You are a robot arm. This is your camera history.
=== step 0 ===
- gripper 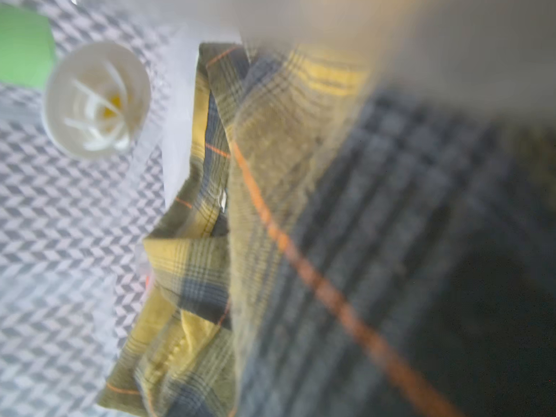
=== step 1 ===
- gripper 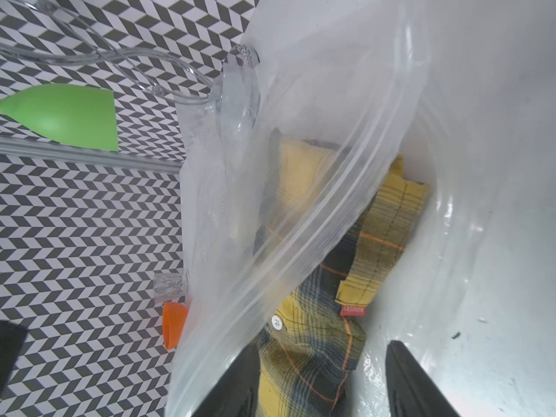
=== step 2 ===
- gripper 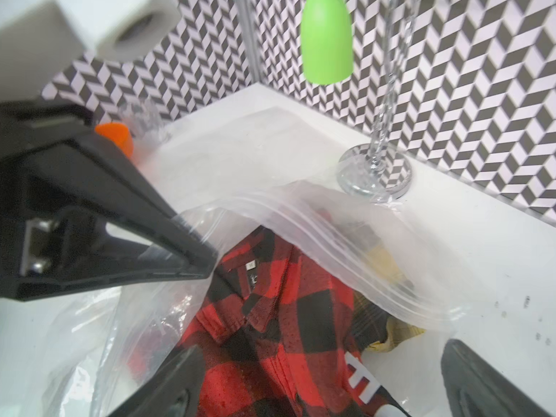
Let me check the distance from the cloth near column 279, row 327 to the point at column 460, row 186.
It's about 17.3 inches.
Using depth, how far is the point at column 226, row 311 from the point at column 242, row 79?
It comes to 28.2 inches.
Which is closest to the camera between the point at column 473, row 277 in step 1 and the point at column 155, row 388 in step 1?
Closer: the point at column 473, row 277 in step 1
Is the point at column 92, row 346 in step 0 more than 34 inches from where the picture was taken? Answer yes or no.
no
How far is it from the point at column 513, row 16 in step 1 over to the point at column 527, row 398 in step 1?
~6.9 inches
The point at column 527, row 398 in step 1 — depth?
I'd say 4.2 inches.
